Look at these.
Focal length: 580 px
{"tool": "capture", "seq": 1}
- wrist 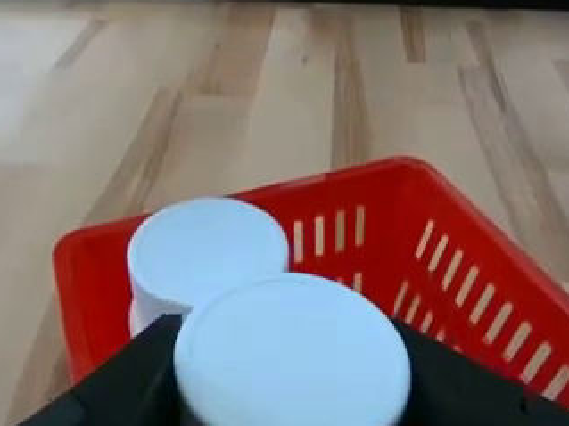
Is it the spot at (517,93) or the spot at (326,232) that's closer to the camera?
the spot at (326,232)
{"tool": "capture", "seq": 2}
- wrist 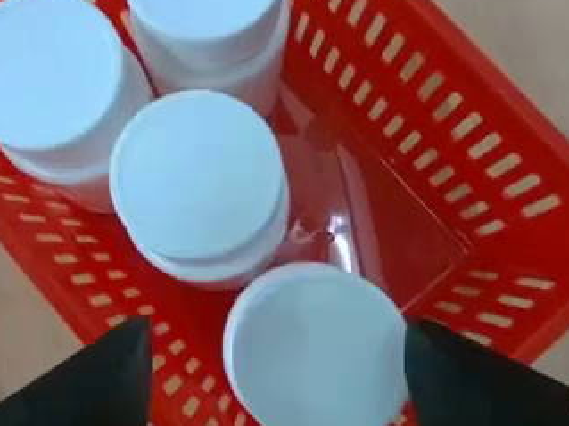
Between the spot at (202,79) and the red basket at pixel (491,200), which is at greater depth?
the red basket at pixel (491,200)
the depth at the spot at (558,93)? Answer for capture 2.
about 0.203 m
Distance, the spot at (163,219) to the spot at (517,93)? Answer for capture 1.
about 0.269 m
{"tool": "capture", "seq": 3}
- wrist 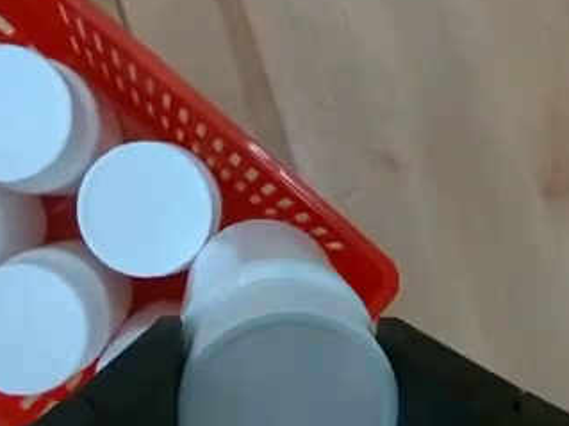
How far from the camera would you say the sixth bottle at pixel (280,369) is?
about 0.089 m
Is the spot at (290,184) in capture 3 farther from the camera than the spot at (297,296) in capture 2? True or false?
true
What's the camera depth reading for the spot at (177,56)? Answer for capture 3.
about 0.220 m
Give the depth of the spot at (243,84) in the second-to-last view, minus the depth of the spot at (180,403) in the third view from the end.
0.060 m
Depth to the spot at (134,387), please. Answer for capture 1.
about 0.073 m
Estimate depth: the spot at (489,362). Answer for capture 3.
about 0.236 m
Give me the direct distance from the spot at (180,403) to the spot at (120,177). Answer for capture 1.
about 0.202 m
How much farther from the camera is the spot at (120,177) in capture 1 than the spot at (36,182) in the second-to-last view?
0.112 m
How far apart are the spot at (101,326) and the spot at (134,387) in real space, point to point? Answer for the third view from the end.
about 0.074 m
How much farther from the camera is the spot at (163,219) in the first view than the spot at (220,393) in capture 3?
0.045 m
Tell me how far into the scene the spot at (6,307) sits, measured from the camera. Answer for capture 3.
about 0.142 m
